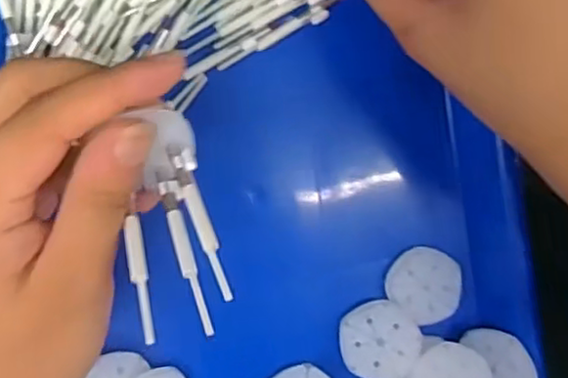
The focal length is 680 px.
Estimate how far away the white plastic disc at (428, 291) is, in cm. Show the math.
Opposite edges: (423, 246), (423, 326)
Real span ≈ 4.1 cm
Apparent span = 326 − 246 = 80 px
Depth = focal length × real span ÷ apparent span = 680 × 4.1 ÷ 80 = 34.8 cm
